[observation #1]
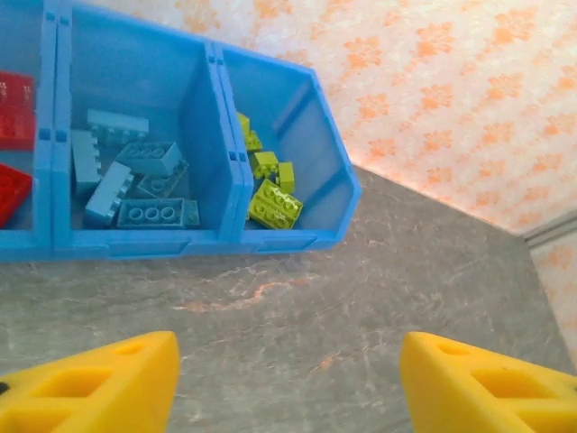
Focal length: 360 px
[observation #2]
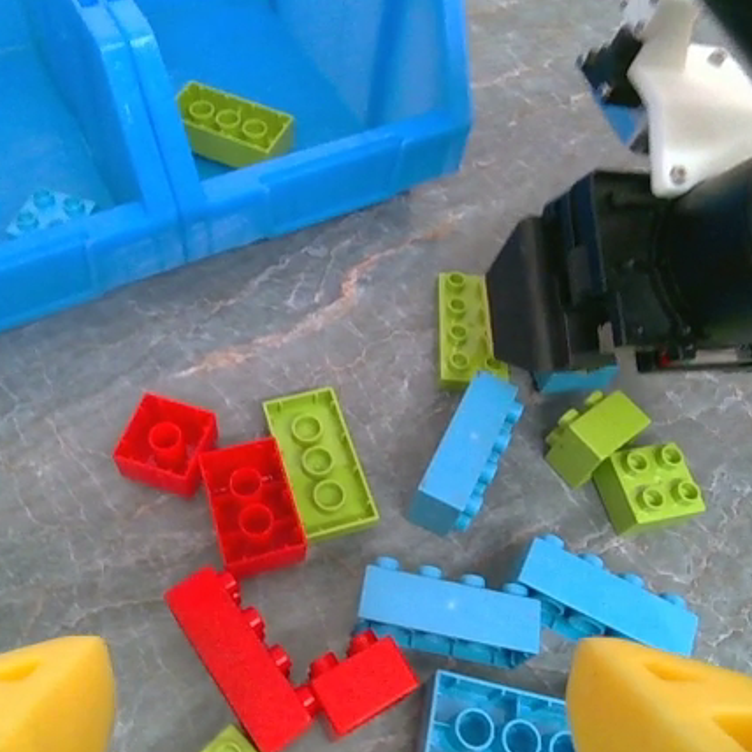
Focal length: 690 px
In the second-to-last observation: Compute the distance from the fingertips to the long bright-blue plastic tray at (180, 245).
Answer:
10.5in, roughly.
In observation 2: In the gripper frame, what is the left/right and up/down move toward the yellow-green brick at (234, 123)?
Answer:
2.3in to the left and 2.0in up.
